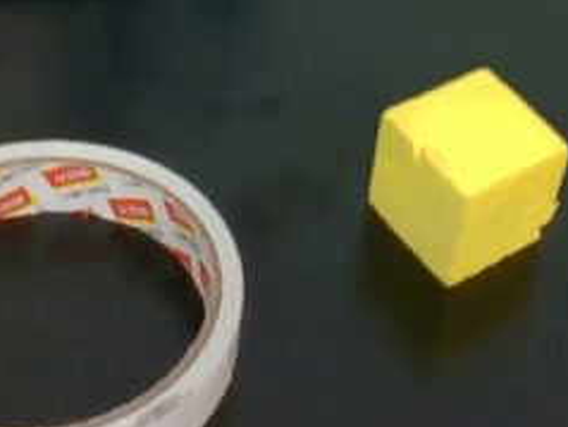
how wide the small yellow block is?
1: 4.6 centimeters 2: 2.1 centimeters 3: 3.1 centimeters
Answer: 1
